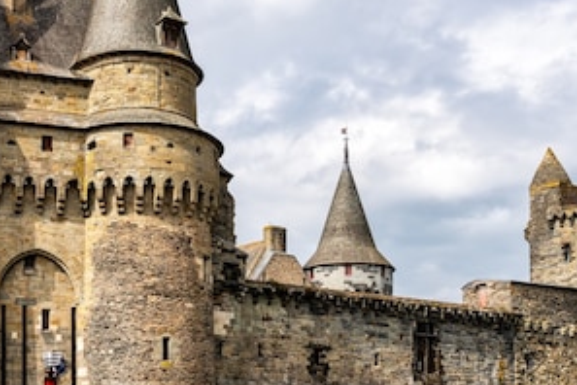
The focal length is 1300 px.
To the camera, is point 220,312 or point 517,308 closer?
point 220,312

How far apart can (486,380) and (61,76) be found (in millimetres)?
20599

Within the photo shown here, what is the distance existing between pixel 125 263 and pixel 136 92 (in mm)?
5303

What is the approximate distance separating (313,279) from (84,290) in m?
29.7

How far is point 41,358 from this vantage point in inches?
1466

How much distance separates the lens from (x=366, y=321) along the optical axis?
4637cm

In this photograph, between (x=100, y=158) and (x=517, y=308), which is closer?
(x=100, y=158)

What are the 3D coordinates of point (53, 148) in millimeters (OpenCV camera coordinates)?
(-7056, -1307, 38653)

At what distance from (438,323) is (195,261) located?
13.3m

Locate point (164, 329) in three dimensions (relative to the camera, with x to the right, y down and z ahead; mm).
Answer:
(-3561, 3917, 37193)

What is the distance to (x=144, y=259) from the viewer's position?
37.7 meters

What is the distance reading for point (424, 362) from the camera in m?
47.9

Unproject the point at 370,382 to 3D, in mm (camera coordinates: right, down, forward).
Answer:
(2841, 6629, 46087)

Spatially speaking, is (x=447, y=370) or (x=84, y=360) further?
(x=447, y=370)

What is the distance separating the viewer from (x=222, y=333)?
41.7 meters

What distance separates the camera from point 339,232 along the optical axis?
221 ft

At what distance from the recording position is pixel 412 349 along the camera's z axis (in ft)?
156

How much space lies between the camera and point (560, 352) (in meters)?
51.8

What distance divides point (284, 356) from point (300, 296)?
7.03 feet

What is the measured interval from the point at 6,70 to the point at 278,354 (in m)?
13.0

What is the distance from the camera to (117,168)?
38.0 meters
